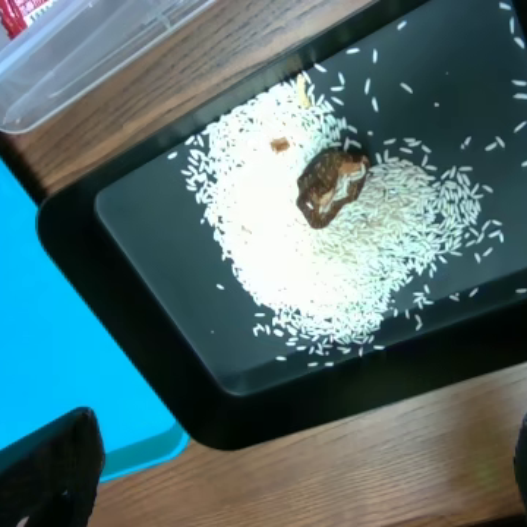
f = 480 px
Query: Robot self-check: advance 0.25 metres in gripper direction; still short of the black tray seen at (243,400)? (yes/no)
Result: No.
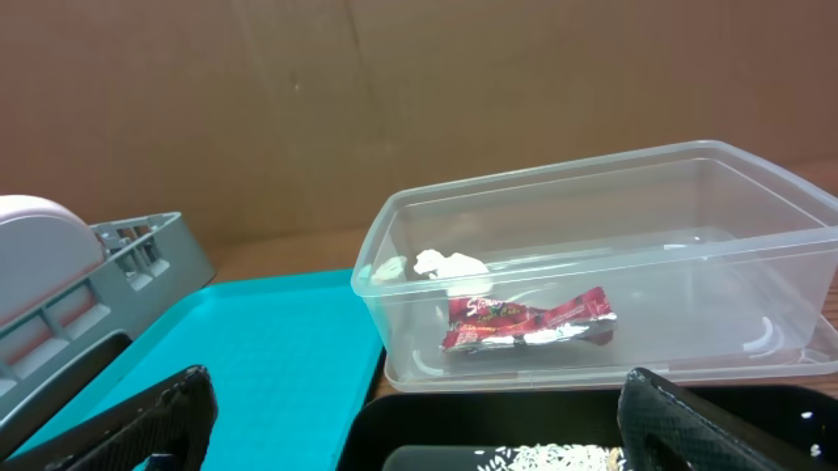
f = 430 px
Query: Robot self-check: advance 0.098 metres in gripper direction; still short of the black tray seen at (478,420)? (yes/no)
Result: Yes.
